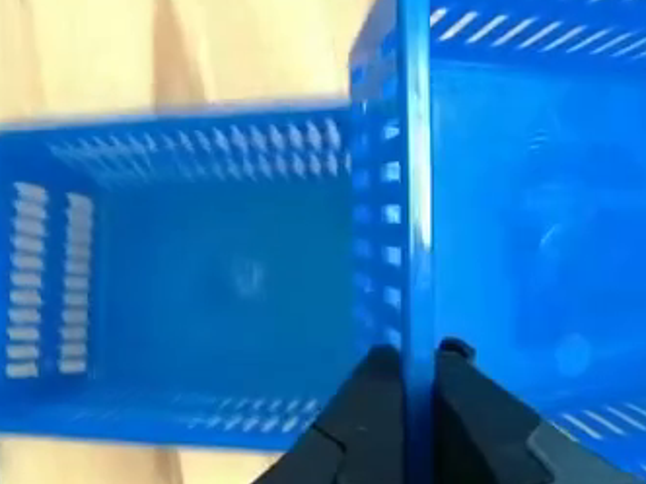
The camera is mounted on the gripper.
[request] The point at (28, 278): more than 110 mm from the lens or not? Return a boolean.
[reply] True
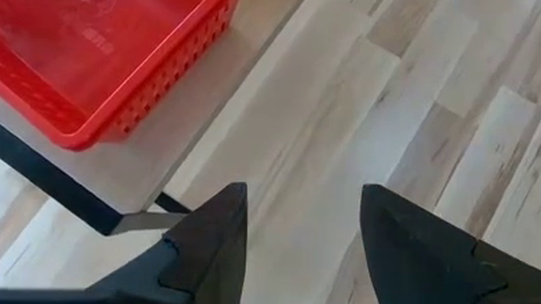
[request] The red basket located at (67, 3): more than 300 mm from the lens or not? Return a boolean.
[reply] False
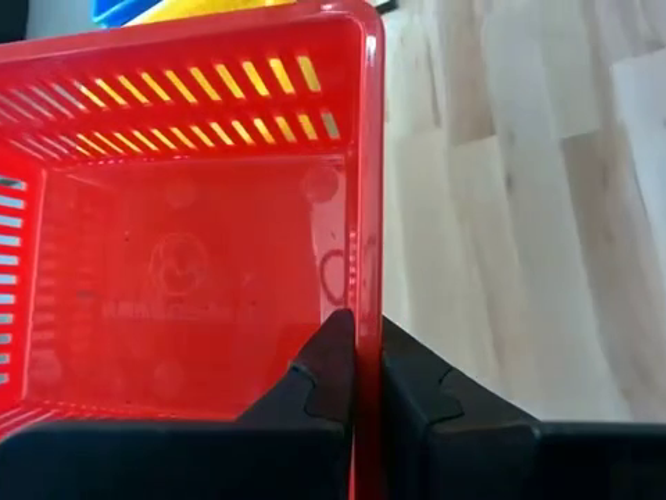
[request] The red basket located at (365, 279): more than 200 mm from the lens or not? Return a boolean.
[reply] False
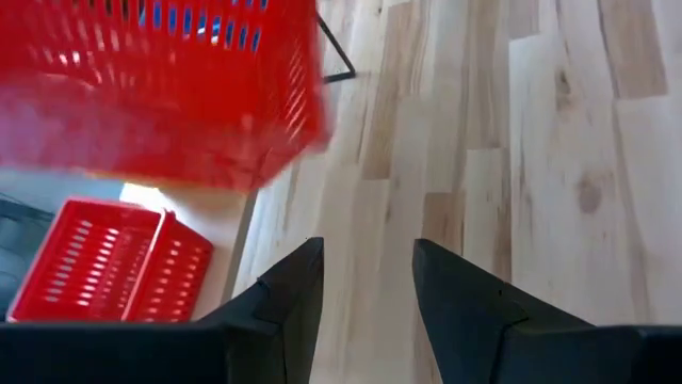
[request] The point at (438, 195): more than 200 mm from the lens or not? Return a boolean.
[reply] True
